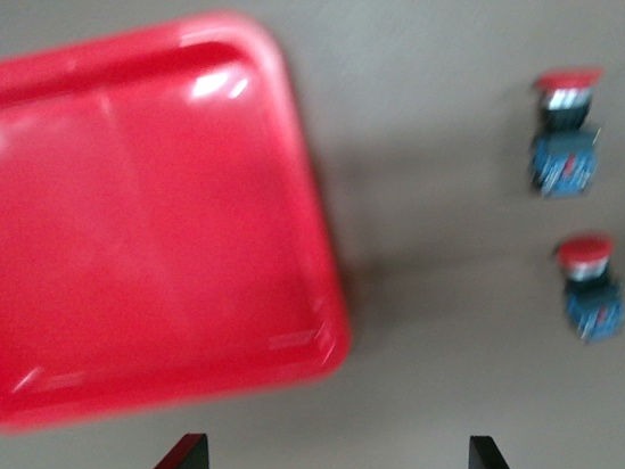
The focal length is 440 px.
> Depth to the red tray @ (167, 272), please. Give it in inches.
13.9 inches.
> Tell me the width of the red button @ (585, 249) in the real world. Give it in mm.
40 millimeters.
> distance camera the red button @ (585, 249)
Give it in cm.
33.1 centimeters.
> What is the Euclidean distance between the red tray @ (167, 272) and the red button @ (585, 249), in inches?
12.8 inches.
